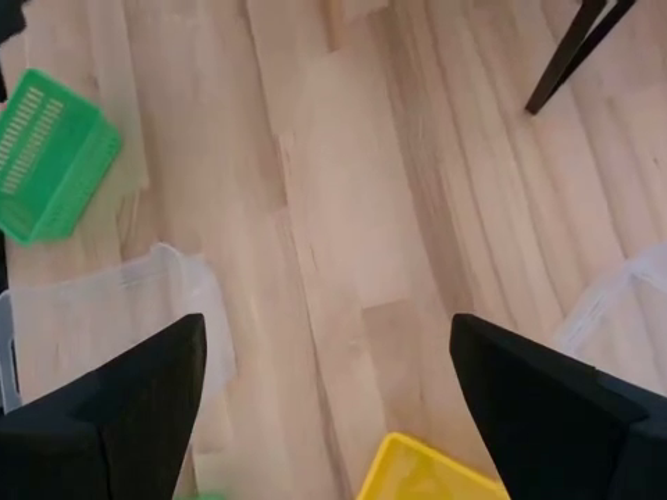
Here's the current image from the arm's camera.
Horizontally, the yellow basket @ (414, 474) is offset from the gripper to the right.
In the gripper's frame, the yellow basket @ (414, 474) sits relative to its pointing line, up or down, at 0.243 meters down.
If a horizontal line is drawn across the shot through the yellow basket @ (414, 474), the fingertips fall above it.
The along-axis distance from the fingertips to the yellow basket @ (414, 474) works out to 0.184 meters.
